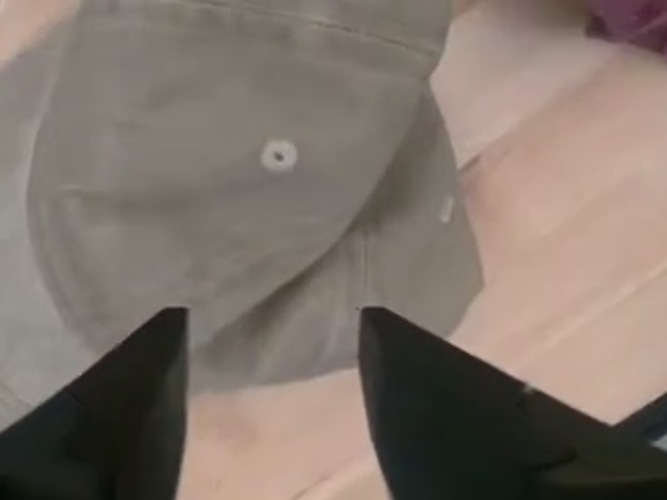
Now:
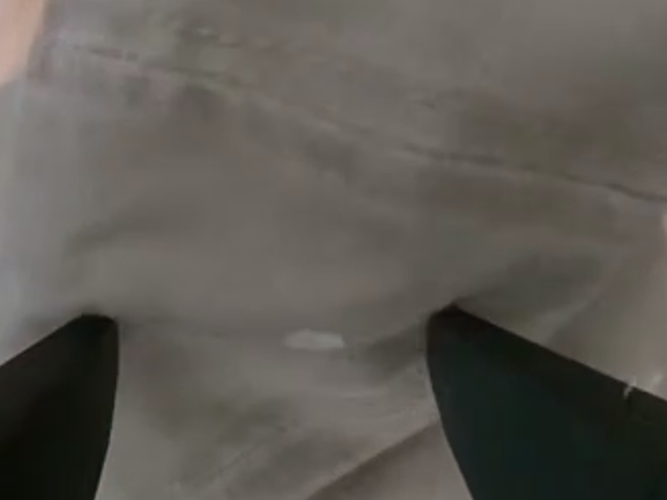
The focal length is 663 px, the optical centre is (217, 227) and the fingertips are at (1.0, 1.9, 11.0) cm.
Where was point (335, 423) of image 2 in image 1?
[285, 246]
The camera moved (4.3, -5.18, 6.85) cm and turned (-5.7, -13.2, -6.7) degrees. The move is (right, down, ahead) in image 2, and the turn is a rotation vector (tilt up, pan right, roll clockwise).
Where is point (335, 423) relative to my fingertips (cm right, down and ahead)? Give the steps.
In image 1: (285, 246)
Lens distortion: small
Without the rotation = (285, 246) rotated by (5.7, 13.2, 6.7) degrees = (447, 197)
Shift in y = 197 − 423 = -226 px
Pixels from centre = 197 − 227 = -30 px
Depth = (focal length × move down − pixels from centre × move ahead) ÷ shift = (663 × (-5.18) − (-30) × 6.85) ÷ (-226) = (-3434.34 − (-205.5)) ÷ (-226) = -3228.84 ÷ (-226) = 14.3 cm
Right of the camera = (x − centre x) × depth ÷ focal length = (335 − 217) × 14.3 ÷ 663 = 2.5 cm
Down from the camera = (y − centre y) × depth ÷ focal length = (423 − 227) × 14.3 ÷ 663 = 4.2 cm
From the fingertips = (right, down, depth) − fingertips = (2.5, 4.2, 14.3) − (1.0, 1.9, 11.0) = (1.5, 2.3, 3.3) cm
Between the fingers? no
